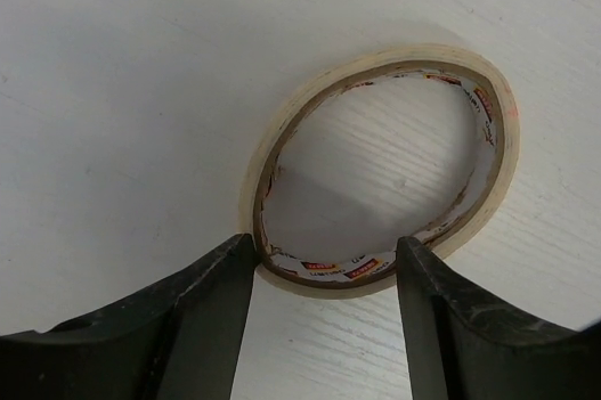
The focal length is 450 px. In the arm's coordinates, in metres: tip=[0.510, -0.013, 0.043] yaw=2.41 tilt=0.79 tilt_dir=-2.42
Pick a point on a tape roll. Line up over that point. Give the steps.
Tape roll: at (490, 133)
Where the gripper would land: (319, 233)
Error right in the picture ~ 0.064 m
Error up in the picture ~ 0.038 m
Picture right, in the arm's axes = (cos(yaw), sin(yaw)) = (cos(2.41), sin(2.41)) = (-0.744, 0.668)
Picture up, in the arm's axes = (-sin(yaw), cos(yaw)) = (-0.668, -0.744)
Move = error right * picture right + error up * picture up = 0.064 * (-0.744, 0.668) + 0.038 * (-0.668, -0.744) = (-0.073, 0.014) m
Target = tip + move = (0.510, -0.013) + (-0.073, 0.014) = (0.437, 0.001) m
Distance to move = sqrt((-0.073)**2 + 0.014**2) = 0.074 m
Lined up before the move (within 0.02 m)? 0.074 >= 0.02, so no
